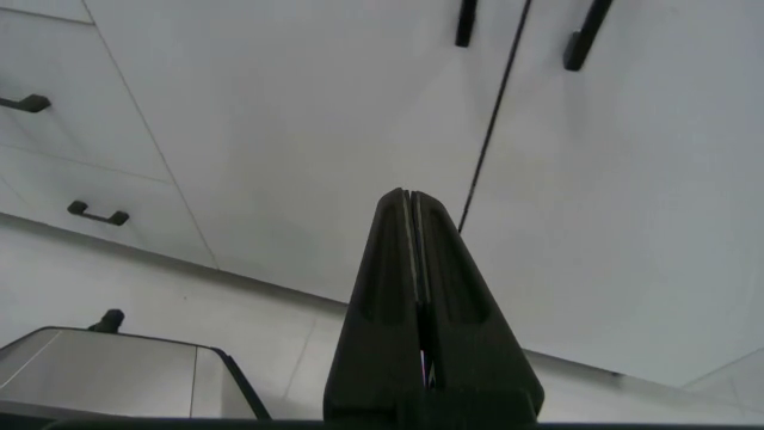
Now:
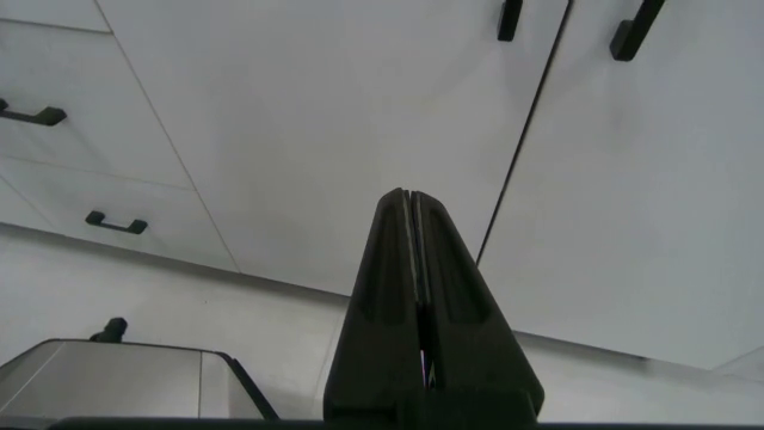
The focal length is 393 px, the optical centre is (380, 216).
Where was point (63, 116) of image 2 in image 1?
[47, 104]
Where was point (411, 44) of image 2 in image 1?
[376, 47]
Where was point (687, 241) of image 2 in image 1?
[649, 253]
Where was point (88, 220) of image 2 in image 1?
[71, 209]
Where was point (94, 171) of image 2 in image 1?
[77, 160]
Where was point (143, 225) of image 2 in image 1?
[125, 217]
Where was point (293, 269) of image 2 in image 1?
[270, 267]
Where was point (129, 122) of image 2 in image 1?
[111, 113]
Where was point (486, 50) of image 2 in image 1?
[448, 57]
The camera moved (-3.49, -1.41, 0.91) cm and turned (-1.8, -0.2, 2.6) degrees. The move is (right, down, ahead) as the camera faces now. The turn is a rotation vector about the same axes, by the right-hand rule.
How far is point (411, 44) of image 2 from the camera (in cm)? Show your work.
Same point in image 1: (376, 47)
Lens distortion: small
With the camera's turn undone = (376, 47) rotated by (1.8, 0.2, -2.6) degrees = (369, 33)
Disparity in x = 369 − 411 = -42 px
Pixels from centre = 369 − 380 = -11 px
Depth = (focal length × move right − pixels from centre × move ahead) / disparity = (393 × (-3.49) − (-11) × 0.91) / (-42) = (-1371.57 − (-10.01)) / (-42) = -1361.56 / (-42) = 32.4 cm
